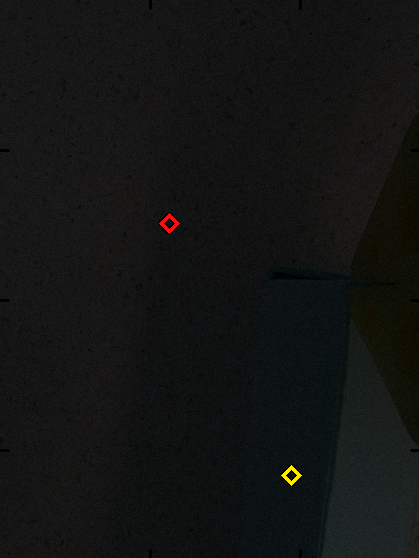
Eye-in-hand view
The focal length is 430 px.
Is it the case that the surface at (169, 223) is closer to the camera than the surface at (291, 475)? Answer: no
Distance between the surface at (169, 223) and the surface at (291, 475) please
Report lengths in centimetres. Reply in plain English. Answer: My estimate is 15.1 cm.
